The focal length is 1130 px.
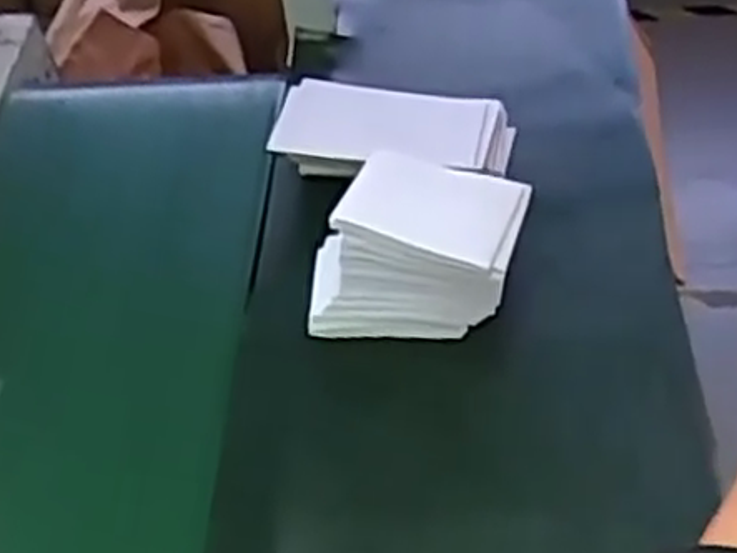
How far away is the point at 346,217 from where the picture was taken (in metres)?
0.683

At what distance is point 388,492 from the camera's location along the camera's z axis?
67.0 cm

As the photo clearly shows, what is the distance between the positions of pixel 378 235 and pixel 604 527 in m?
0.214

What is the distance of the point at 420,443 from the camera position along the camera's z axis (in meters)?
0.688

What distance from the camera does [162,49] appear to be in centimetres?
140.1

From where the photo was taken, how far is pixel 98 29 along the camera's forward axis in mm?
1324

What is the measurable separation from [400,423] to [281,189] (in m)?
0.226

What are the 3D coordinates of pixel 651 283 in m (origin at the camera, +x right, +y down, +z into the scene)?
(0.198, 0.005, 0.778)

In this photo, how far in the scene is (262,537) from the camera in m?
0.649

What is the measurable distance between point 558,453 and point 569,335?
0.098m

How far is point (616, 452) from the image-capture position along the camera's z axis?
67.1cm

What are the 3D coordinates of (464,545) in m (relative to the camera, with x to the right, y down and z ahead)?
(0.056, 0.154, 0.649)

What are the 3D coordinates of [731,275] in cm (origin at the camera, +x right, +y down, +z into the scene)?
(51.2, -0.1, 156.6)

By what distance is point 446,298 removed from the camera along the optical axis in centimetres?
71.7

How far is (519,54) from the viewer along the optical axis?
2.987 feet

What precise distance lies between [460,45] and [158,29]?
22.86 inches
